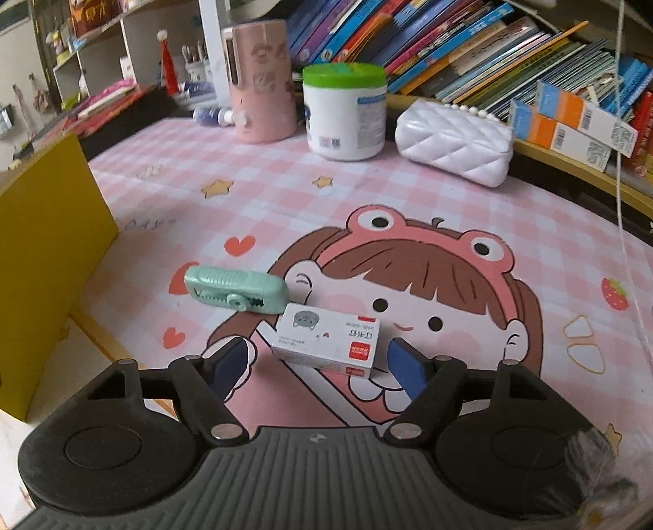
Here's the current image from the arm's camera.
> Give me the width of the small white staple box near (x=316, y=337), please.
Around 3.2cm across.
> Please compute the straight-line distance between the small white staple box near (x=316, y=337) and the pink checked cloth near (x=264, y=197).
~16.5cm
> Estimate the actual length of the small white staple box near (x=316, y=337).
5.4cm, roughly.
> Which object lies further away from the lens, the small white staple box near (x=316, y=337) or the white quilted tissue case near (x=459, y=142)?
The white quilted tissue case.
